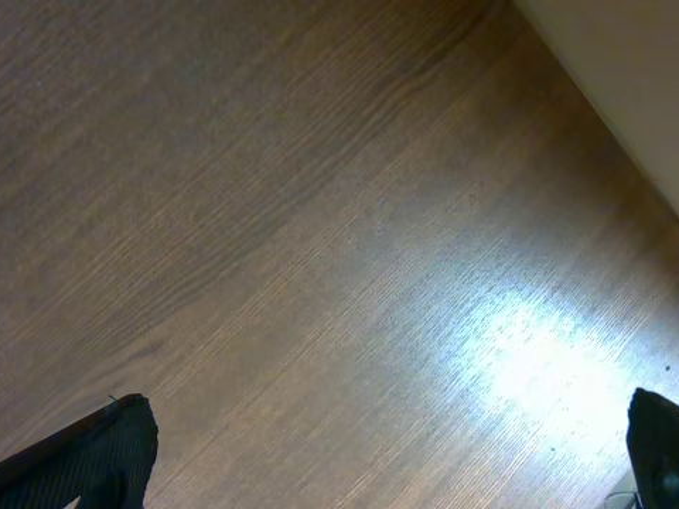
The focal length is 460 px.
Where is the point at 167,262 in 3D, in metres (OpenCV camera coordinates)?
(-0.119, 0.005, 0.330)

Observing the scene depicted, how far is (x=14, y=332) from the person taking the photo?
0.32 meters

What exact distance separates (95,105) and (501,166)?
11.83 inches

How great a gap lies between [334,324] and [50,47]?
26.7cm

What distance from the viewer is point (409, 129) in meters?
0.35

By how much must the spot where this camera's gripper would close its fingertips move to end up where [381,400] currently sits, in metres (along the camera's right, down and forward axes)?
(0.027, 0.082, 0.268)

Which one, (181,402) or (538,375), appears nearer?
(181,402)

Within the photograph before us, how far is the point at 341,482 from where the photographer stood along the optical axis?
14.25 inches

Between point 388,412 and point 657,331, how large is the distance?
26.4cm

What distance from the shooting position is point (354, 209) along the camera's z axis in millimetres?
349

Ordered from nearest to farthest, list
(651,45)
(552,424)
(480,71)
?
1. (651,45)
2. (480,71)
3. (552,424)

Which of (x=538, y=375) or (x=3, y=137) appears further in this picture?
(x=538, y=375)

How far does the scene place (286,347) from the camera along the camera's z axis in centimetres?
34.8

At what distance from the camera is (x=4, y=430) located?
32.0 centimetres

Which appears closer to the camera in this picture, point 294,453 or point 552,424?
point 294,453

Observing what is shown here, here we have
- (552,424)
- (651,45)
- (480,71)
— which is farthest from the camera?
(552,424)

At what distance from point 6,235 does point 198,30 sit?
0.611 ft

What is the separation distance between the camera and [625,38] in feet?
1.01

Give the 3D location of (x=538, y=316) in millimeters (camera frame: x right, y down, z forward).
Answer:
(171, 53, 381)

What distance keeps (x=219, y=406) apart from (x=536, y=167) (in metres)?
0.31

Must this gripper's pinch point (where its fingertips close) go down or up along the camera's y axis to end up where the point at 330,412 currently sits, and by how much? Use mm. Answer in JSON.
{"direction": "down", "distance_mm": 87}

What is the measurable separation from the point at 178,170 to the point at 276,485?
9.64 inches

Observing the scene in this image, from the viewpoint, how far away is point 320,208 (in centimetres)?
34.5

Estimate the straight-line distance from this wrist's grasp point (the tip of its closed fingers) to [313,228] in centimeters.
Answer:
25.8

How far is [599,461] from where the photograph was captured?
1.314 feet

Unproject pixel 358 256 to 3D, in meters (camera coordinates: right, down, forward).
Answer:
(0.015, 0.002, 0.352)

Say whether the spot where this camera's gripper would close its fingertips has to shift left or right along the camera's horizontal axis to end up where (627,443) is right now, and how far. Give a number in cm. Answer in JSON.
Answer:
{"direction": "right", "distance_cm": 4.8}
